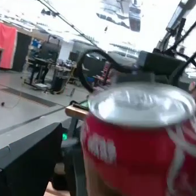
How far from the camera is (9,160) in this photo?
0.066 metres

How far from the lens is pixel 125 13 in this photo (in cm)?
487.8

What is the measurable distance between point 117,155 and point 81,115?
158.3cm

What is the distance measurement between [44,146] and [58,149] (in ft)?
0.054

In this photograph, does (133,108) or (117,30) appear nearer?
(133,108)

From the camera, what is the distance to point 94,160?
0.283 ft

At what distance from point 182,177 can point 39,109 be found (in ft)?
13.655

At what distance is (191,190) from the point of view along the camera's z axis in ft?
0.264

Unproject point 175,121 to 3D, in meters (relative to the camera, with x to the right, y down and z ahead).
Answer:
(0.035, 0.010, 0.081)

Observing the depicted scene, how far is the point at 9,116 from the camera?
328.9 cm

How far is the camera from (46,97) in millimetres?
4949

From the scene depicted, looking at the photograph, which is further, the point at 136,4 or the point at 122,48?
the point at 122,48

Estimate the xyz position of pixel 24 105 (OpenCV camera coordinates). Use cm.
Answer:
(-152.4, 15.0, 403.9)

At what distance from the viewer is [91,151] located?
8.7cm

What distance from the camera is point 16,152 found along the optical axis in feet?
0.235

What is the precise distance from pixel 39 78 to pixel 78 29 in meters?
1.789
